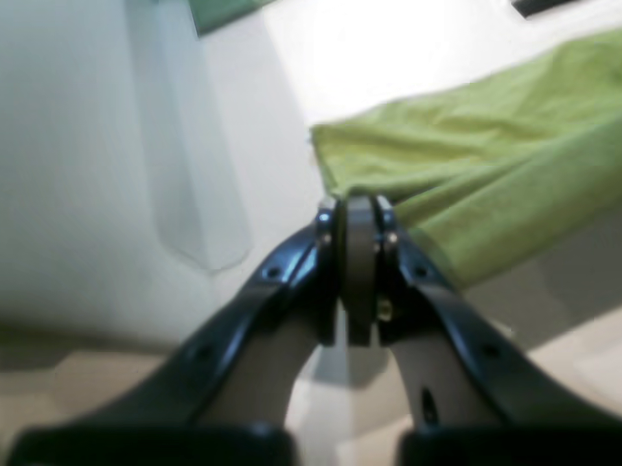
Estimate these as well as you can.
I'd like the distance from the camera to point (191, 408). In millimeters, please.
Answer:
54mm.
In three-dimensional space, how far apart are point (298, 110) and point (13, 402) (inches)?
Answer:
19.3in.
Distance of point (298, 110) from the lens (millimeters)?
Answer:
481mm.
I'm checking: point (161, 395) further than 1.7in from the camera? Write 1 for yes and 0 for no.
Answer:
1
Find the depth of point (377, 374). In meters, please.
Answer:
0.333m.
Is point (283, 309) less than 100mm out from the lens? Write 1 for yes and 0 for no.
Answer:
1
